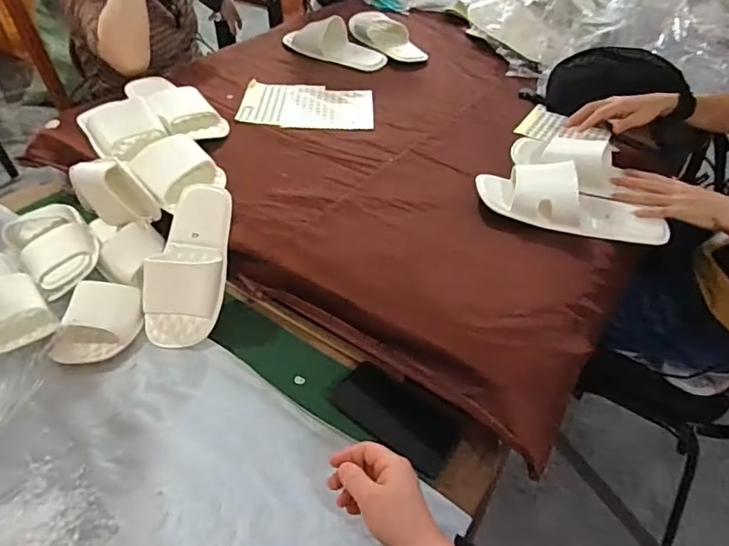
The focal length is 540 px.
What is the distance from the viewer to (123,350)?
0.729 m

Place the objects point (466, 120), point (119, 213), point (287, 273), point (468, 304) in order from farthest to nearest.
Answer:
point (466, 120) > point (119, 213) > point (287, 273) > point (468, 304)

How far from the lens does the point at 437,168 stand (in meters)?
0.874

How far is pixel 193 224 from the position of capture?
0.779 meters

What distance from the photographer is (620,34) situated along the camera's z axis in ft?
3.554

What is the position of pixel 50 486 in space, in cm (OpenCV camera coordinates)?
(-33.8, 23.1, 58.2)

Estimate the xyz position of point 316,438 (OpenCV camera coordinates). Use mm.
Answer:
(-58, 200, 645)

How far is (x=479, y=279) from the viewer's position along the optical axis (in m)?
0.668

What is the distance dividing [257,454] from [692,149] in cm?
100.8

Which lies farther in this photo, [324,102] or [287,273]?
[324,102]

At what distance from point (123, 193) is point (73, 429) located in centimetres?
34.6

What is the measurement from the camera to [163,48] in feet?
4.296

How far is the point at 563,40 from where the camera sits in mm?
1143

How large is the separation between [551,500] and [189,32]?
1.441 meters

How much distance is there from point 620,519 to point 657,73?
0.970 meters

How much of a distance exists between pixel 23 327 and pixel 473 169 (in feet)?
2.285

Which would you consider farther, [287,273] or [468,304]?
[287,273]

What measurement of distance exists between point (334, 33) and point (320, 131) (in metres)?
0.360

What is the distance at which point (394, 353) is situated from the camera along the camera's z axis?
675mm

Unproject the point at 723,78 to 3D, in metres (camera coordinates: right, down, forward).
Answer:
(0.738, -0.400, 1.089)

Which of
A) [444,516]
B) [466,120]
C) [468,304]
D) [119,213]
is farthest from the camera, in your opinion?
[466,120]

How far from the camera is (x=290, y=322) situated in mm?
768

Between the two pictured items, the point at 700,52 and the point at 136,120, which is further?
the point at 700,52
